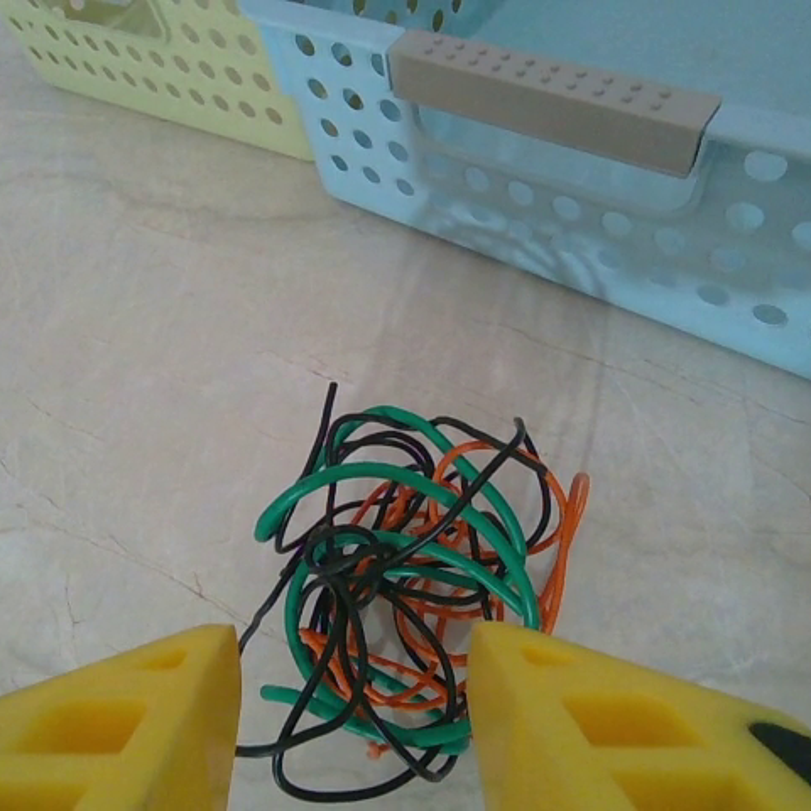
### Toward the light blue basket at pixel x=757, y=252: must the yellow basket at pixel x=186, y=63 shift left or right in the frame?
[a] right
[b] left
a

### gripper goes 2.1 inches forward, fingertips short of the light blue basket at pixel x=757, y=252?
[a] Yes
[b] No
a

### To get the light blue basket at pixel x=757, y=252 onto the yellow basket at pixel x=186, y=63, is the required image direction down or up?
[a] down
[b] up
b

### Quick one: is the light blue basket at pixel x=757, y=252 closer to the lens than the yellow basket at pixel x=186, y=63, or farther?
[a] farther
[b] closer
b

